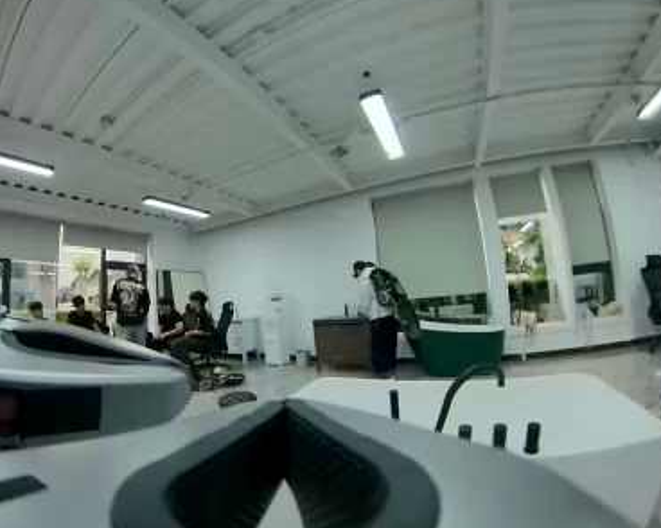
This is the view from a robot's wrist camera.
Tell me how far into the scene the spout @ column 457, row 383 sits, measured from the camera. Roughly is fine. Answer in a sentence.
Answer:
The spout @ column 457, row 383 sits about 0.7 meters away.
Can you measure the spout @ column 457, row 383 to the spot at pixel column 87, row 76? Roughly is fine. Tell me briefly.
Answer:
About 2.9 meters.
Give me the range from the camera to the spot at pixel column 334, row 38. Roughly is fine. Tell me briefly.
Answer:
About 1.6 meters from the camera.
